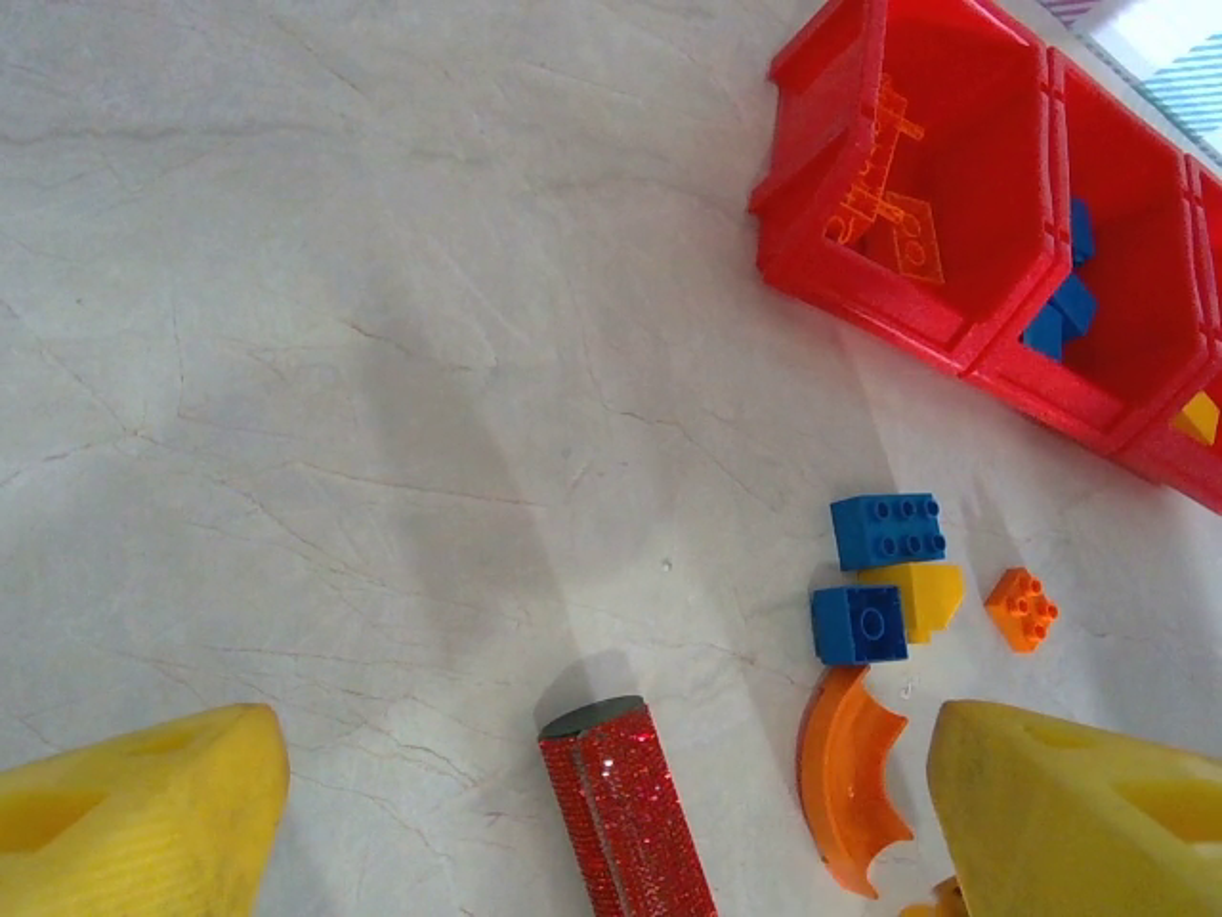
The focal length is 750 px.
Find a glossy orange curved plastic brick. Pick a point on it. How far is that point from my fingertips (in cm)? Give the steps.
Where the fingertips would meet: at (606, 745), depth ~ 9.3 cm
Glossy orange curved plastic brick: at (1024, 612), depth ~ 37.3 cm
Ahead = object depth - fingertip depth = 37.3 - 9.3 = 28.0 cm
Right of the fingertips ~ 21.2 cm
Down from the fingertips ~ 4.1 cm
Straight-line distance = sqrt(ahead**2 + right**2 + down**2) = sqrt(28.0**2 + 21.2**2 + 4.1**2) = 35.4 cm
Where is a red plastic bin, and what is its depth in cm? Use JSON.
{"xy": [969, 71], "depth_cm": 39.3}
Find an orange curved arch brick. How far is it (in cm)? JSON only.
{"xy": [846, 736], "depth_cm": 30.4}
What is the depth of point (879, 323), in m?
0.34
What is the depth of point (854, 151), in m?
0.30
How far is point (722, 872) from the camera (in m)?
0.28
